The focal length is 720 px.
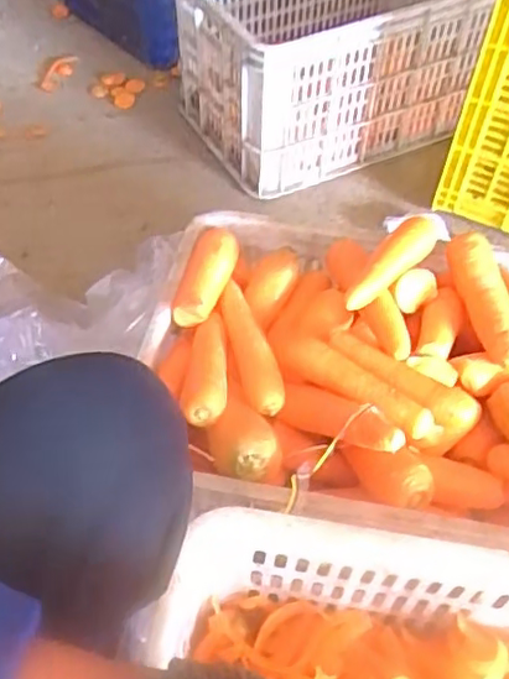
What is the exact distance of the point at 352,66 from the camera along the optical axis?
120.3cm

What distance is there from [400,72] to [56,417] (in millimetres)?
1038

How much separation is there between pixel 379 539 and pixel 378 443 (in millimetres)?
93

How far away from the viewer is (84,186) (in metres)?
1.32

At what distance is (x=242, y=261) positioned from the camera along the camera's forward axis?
2.807ft

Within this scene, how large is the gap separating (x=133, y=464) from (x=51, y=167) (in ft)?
3.48

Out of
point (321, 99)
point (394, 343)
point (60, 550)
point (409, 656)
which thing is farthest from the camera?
point (321, 99)

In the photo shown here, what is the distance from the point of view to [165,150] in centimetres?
137.6

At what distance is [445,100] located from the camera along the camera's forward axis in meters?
1.38

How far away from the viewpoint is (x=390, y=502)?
0.61 metres

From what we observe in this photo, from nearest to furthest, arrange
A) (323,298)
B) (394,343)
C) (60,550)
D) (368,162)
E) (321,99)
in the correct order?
1. (60,550)
2. (394,343)
3. (323,298)
4. (321,99)
5. (368,162)

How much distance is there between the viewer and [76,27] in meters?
1.69

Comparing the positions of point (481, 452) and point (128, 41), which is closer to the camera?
point (481, 452)

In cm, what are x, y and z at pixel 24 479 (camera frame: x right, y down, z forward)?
(-13.3, 8.1, 40.5)

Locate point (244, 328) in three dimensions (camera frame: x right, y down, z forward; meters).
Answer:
(-0.011, -0.010, 0.746)

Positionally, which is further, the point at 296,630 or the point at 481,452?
the point at 481,452

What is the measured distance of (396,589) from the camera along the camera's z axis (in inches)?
23.05

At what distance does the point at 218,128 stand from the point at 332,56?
285 mm

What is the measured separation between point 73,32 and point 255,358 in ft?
4.15

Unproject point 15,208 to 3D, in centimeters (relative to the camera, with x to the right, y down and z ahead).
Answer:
(-42.8, -23.1, 130.4)

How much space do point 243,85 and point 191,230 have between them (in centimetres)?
45.5

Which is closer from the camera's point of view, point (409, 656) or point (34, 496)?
point (34, 496)

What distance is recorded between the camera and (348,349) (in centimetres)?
71.9
